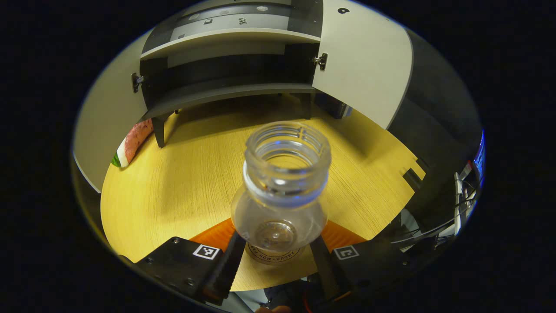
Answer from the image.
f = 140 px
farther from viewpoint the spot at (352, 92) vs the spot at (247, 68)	spot at (247, 68)
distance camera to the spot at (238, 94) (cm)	24.6
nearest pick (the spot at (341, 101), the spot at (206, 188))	spot at (206, 188)
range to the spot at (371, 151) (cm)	31.5
